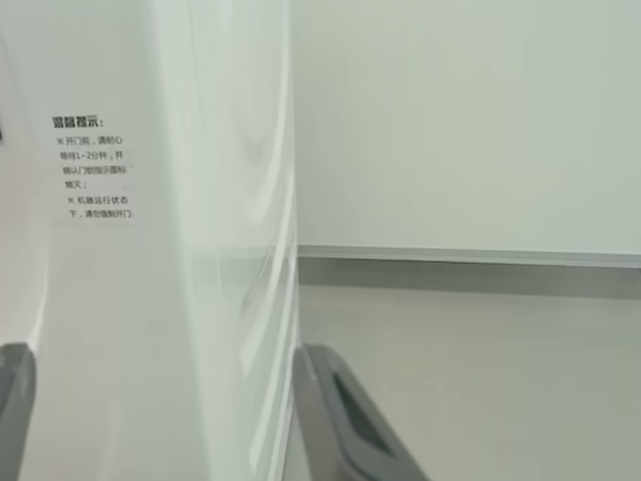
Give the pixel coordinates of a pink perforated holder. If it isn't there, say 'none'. none
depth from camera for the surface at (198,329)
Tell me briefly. Approximately 12.7 inches.
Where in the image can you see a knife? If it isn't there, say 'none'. none
